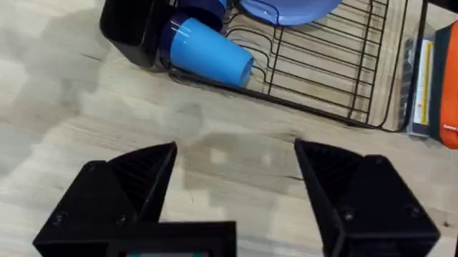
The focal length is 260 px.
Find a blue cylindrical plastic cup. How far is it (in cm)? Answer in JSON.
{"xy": [197, 50], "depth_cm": 35.3}
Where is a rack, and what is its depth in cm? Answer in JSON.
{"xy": [326, 72], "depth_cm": 48.2}
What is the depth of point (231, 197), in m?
0.440
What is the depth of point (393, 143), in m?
0.489
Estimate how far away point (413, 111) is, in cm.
46.1
